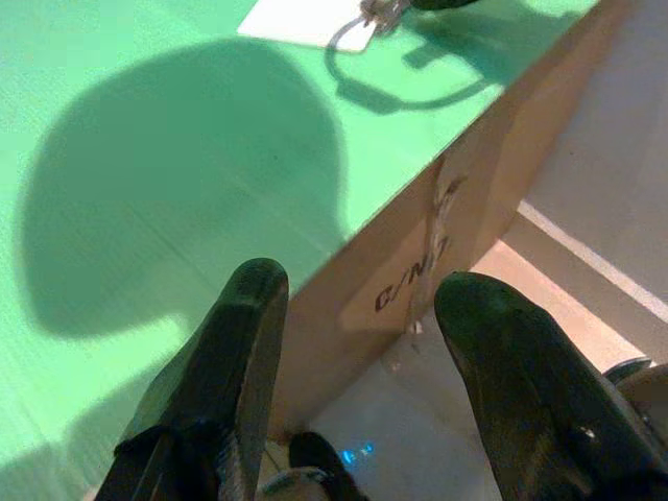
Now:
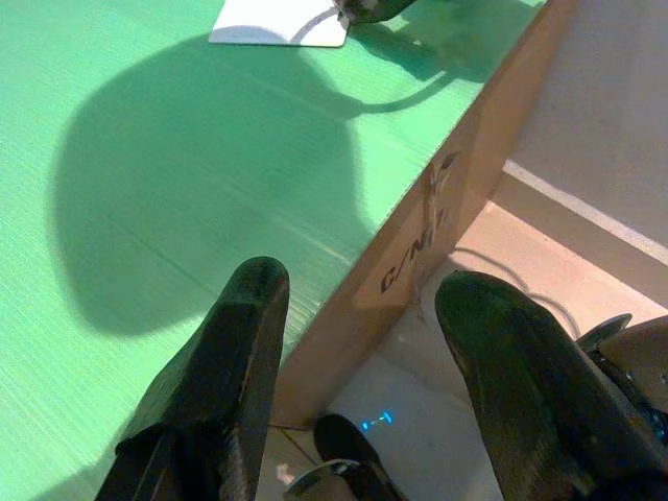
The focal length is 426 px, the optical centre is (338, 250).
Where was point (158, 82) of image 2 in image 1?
[181, 66]
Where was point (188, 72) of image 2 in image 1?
[211, 60]
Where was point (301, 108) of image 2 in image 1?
[310, 104]
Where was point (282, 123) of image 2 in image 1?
[289, 116]
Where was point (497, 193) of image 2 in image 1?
[508, 233]
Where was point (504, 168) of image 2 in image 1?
[518, 208]
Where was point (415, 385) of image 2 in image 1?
[402, 415]
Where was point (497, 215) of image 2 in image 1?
[507, 256]
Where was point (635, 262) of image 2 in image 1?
[642, 322]
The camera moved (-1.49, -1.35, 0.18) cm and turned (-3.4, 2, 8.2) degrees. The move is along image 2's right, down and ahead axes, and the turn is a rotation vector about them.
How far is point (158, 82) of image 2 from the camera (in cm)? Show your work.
In image 1: (181, 66)
Lens distortion: small
With the camera's turn undone = (181, 66) rotated by (3.4, -2, -8.2) degrees = (132, 59)
Parallax in x = 132 - 158 = -26 px
Pixels from centre = 132 - 338 = -206 px
Depth = (focal length × move right - pixels from centre × move ahead) / parallax = (426 × (-1.49) - (-206) × 0.18) / (-26) = (-634.74 - (-37.08)) / (-26) = -597.66 / (-26) = 23.0 cm
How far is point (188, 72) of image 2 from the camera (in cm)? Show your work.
In image 1: (211, 60)
Lens distortion: small
With the camera's turn undone = (211, 60) rotated by (3.4, -2, -8.2) degrees = (162, 49)
Parallax in x = 162 - 188 = -26 px
Pixels from centre = 162 - 338 = -176 px
Depth = (focal length × move right - pixels from centre × move ahead) / parallax = (426 × (-1.49) - (-176) × 0.18) / (-26) = (-634.74 - (-31.68)) / (-26) = -603.06 / (-26) = 23.2 cm
